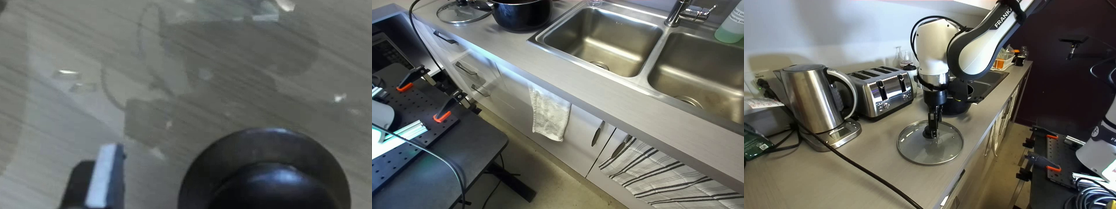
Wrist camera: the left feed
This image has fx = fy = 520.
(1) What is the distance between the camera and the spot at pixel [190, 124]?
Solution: Approximately 214 millimetres.
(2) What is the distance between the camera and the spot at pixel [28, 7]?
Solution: Approximately 202 millimetres.
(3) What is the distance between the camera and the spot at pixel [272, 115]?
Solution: Approximately 213 millimetres.
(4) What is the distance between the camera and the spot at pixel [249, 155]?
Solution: Approximately 194 millimetres.
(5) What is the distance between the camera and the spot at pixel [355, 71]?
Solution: Approximately 208 millimetres.
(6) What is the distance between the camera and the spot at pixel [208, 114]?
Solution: Approximately 213 millimetres.
